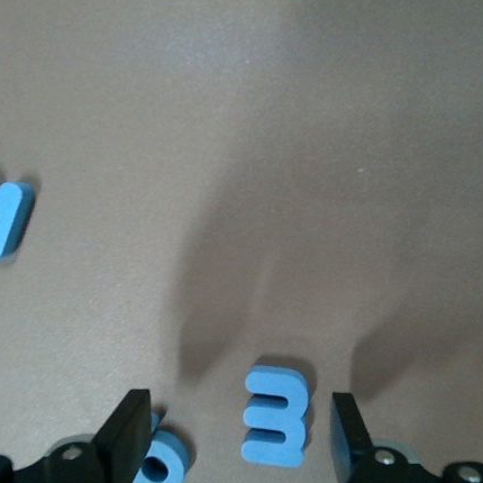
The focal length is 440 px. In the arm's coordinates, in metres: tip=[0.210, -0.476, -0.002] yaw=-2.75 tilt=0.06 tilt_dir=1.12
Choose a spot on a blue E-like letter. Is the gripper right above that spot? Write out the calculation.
Blue E-like letter: pixel (275, 433)
Spot straight below the gripper: (240, 423)
Gap right in the picture ~ 0.013 m
Gap up in the picture ~ -0.008 m
Picture right, in the arm's axes = (cos(yaw), sin(yaw)) = (cos(-2.75), sin(-2.75)) = (-0.924, -0.382)
Picture up, in the arm's axes = (-sin(yaw), cos(yaw)) = (0.382, -0.924)
Move = gap right * picture right + gap up * picture up = 0.013 * (-0.924, -0.382) + (-0.008) * (0.382, -0.924) = (-0.015, 0.002) m
Goal = tip + move = (0.210, -0.476) + (-0.015, 0.002) = (0.195, -0.474) m
Length of the move = sqrt((-0.015)**2 + 0.002**2) = 0.015 m
Lined up (within 0.02 m)? 0.015 < 0.02, so yes
